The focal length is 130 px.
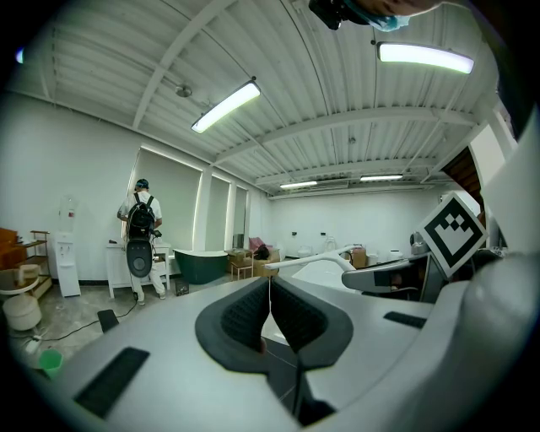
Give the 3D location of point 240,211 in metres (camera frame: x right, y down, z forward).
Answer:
(-1.008, -0.080, 4.469)

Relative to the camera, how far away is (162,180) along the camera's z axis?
7.513 ft

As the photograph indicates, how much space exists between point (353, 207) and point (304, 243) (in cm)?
235.4

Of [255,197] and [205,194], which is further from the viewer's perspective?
[255,197]

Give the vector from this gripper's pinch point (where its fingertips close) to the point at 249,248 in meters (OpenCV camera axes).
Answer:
(-0.749, 1.254, 4.518)

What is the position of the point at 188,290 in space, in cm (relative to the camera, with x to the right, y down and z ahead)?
(-136.3, 130.8, 175.0)

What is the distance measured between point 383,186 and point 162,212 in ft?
21.236

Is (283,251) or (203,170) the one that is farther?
(283,251)

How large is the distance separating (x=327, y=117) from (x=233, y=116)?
160.4cm

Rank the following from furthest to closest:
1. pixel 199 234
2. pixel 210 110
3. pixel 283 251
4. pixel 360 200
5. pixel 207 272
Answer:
pixel 283 251 > pixel 360 200 > pixel 199 234 > pixel 207 272 > pixel 210 110

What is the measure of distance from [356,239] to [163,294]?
5482 mm

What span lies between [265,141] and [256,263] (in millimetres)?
2673

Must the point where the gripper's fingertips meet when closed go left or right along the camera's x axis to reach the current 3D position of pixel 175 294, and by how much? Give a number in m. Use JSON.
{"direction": "left", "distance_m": 1.625}

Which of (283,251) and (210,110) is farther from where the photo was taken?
(283,251)

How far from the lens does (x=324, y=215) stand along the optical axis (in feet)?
15.463

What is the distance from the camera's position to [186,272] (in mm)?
2201

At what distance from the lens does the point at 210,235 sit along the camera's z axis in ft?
11.149

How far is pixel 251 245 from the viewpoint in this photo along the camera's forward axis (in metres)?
4.592

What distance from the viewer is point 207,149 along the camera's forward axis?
2817mm

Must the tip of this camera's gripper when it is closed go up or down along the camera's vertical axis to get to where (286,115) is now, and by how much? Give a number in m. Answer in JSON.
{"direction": "up", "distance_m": 1.720}

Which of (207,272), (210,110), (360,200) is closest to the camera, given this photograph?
(210,110)

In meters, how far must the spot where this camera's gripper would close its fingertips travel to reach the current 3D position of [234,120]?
2.334

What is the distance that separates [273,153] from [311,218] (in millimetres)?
3022

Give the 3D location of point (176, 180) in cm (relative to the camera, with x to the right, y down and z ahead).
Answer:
(-219.3, -79.6, 258.8)

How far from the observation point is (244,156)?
124.17 inches

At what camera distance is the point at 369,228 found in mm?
3849

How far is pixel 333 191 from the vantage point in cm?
433.8
